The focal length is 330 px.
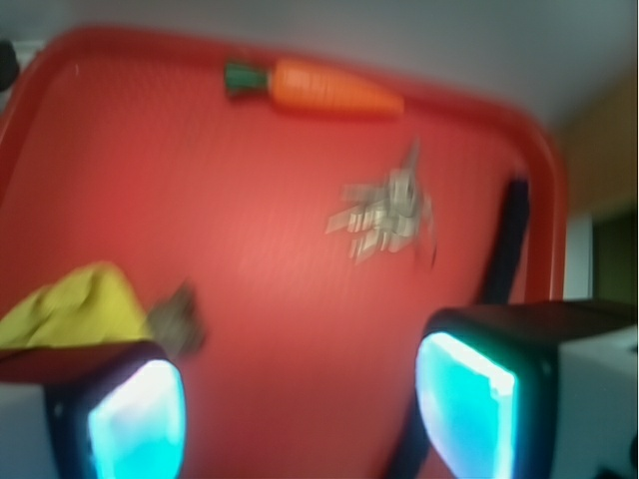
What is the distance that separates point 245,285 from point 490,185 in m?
0.194

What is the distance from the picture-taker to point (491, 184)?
0.794ft

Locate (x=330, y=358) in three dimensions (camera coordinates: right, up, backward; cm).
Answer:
(1.8, -7.3, -21.0)

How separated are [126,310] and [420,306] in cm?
19.4

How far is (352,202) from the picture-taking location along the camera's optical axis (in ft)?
0.760

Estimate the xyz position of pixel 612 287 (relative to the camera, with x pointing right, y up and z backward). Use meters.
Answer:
(0.235, -0.033, -0.229)

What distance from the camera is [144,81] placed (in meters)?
0.239

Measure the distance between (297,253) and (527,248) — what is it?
0.171 metres

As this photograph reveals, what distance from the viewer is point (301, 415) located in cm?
20.2

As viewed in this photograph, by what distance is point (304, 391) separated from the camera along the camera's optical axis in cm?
20.5

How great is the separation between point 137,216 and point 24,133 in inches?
4.58

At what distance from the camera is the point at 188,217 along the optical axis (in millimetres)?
222

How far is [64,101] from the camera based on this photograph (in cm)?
23.3

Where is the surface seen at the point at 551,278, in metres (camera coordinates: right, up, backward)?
(0.176, -0.025, -0.223)

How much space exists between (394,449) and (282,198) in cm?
18.1

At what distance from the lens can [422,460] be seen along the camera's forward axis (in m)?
0.202

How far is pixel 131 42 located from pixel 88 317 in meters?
0.208

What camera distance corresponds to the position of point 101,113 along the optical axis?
0.233 meters
